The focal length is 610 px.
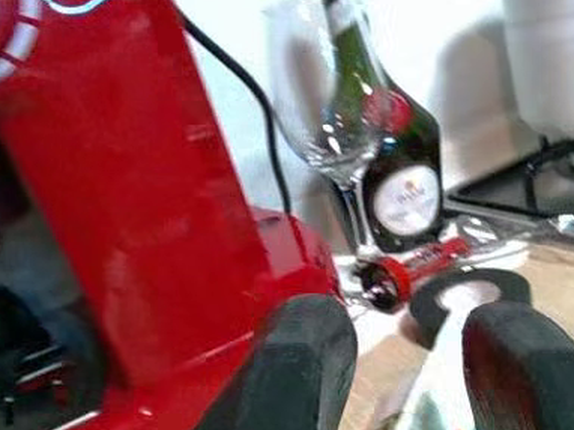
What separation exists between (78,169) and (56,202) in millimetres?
17

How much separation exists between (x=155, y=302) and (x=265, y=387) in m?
0.23

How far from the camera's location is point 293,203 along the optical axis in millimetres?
527

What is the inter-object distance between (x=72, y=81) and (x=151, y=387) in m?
0.14

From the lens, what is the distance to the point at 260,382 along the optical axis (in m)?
0.07

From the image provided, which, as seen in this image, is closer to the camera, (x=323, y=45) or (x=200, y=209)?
(x=200, y=209)

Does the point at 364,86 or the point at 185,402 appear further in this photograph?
the point at 364,86

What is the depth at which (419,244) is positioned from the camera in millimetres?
474

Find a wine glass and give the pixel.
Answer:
(319, 87)

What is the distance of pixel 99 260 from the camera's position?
0.922 ft

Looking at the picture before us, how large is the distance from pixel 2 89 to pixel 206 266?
0.369 ft

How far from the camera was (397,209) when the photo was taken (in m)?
0.46

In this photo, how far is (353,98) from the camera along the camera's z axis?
43.7 centimetres

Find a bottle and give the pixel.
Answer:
(374, 102)

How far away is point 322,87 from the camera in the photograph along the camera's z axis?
1.310 ft

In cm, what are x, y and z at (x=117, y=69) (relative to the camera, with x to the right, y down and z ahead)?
(-7.1, -6.1, 27.4)

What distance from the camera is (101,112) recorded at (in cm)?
27.3

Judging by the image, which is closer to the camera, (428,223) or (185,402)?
(185,402)

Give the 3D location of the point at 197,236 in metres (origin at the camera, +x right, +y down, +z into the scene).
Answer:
(-0.042, 0.011, 0.297)
